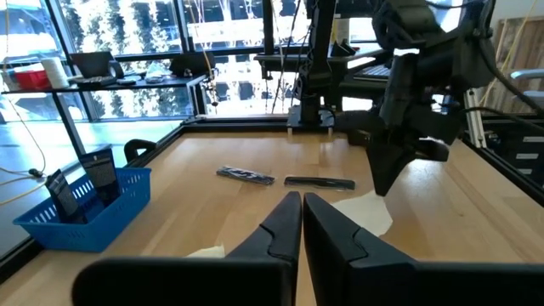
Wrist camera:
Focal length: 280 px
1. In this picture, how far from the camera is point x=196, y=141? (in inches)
Approximately 28.5 inches.
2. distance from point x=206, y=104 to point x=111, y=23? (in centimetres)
Approximately 169.7 centimetres.
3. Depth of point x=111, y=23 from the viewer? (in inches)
Approximately 119.6 inches.
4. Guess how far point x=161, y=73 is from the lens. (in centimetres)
Approximately 218.9 centimetres.
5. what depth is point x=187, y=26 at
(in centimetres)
Approximately 296.5 centimetres.
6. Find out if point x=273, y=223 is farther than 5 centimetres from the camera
Yes.
